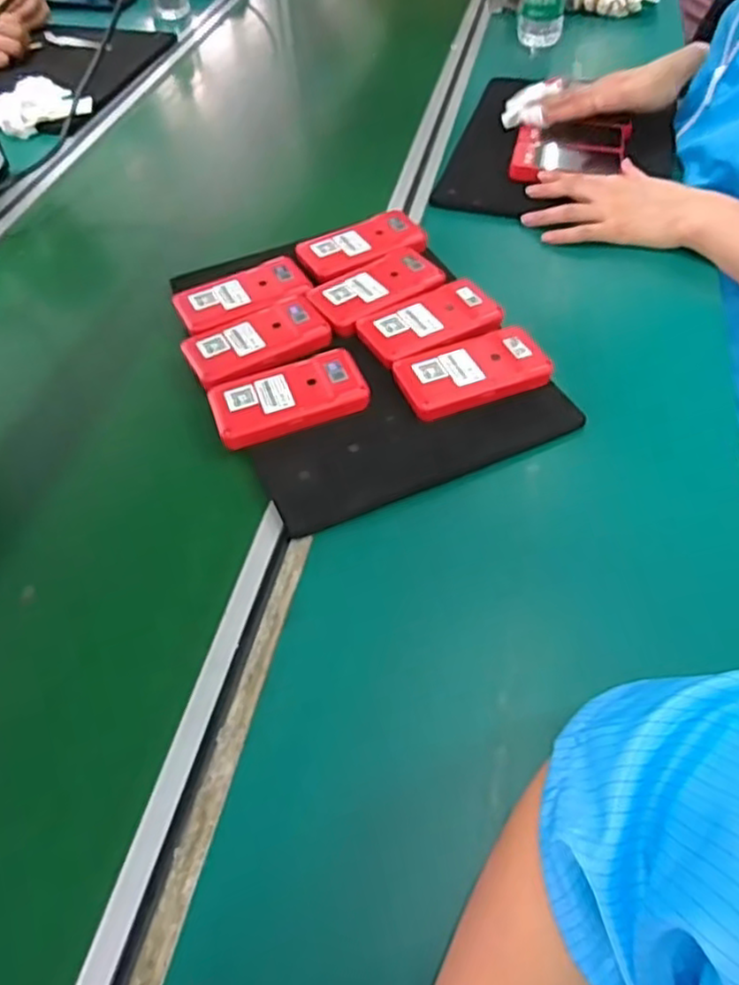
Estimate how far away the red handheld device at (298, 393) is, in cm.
55.4
